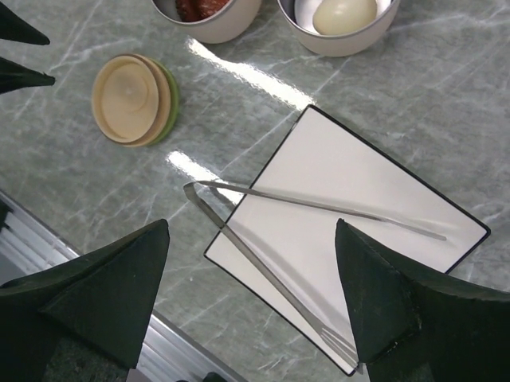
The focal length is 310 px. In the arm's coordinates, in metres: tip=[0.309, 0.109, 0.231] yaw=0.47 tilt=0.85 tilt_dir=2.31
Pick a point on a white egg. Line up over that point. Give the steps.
White egg: at (337, 17)
Going straight down, the gripper lands at: (312, 194)
Offset right in the picture ≈ 0.027 m
Offset up in the picture ≈ 0.171 m
Picture right, in the arm's axes = (cos(yaw), sin(yaw)) = (cos(0.47), sin(0.47)) = (0.892, 0.453)
Picture up, in the arm's axes = (-sin(yaw), cos(yaw)) = (-0.453, 0.892)
Move = offset right · picture right + offset up · picture up = 0.027 · (0.892, 0.453) + 0.171 · (-0.453, 0.892) = (-0.053, 0.165) m
Target = tip + move = (0.309, 0.109) + (-0.053, 0.165) = (0.256, 0.274) m
Length of the move = √((-0.053)² + 0.165²) = 0.173 m
Lined up to begin with (within 0.02 m)? 0.173 ≥ 0.02, so no
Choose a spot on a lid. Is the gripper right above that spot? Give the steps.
Lid: at (124, 91)
Going straight down, the gripper lands at: (312, 194)
Offset right in the picture ≈ -0.232 m
Offset up in the picture ≈ 0.124 m
Picture right, in the arm's axes = (cos(yaw), sin(yaw)) = (cos(0.47), sin(0.47)) = (0.892, 0.453)
Picture up, in the arm's axes = (-sin(yaw), cos(yaw)) = (-0.453, 0.892)
Move = offset right · picture right + offset up · picture up = -0.232 · (0.892, 0.453) + 0.124 · (-0.453, 0.892) = (-0.263, 0.006) m
Target = tip + move = (0.309, 0.109) + (-0.263, 0.006) = (0.046, 0.115) m
Length of the move = √((-0.263)² + 0.006²) = 0.263 m
Lined up (within 0.02 m)? 0.263 ≥ 0.02, so no
